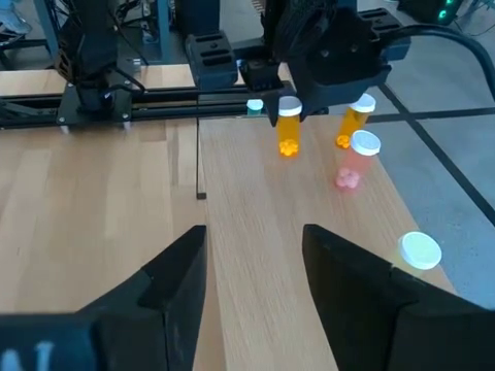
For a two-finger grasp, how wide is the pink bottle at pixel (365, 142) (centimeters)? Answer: About 2.3 cm
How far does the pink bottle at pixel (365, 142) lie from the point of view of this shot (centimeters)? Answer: About 29.0 cm
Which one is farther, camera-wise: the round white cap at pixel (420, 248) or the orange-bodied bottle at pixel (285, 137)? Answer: The orange-bodied bottle
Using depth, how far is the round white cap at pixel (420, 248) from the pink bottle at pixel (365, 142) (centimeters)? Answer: About 10.7 cm
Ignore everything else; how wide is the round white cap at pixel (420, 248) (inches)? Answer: About 1.1 in
